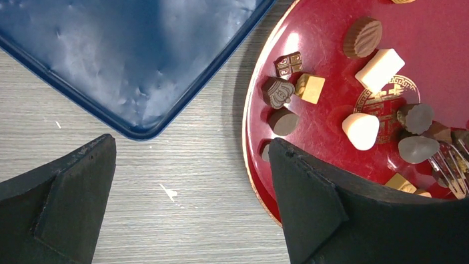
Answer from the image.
Would turning the camera right swing it away from or toward the red plate seen at <430, 25>?
A: toward B: away from
Answer: A
Which way, left or right, is the correct direction to pan the camera to centre the blue tray seen at <124, 19>?
A: left B: right
Answer: A
